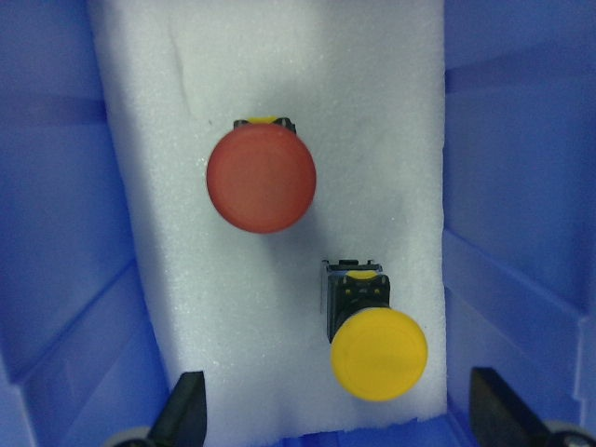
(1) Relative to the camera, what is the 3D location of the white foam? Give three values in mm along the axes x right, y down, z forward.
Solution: (25, -78, 215)
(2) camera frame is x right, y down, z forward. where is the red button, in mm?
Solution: (-13, -17, 146)
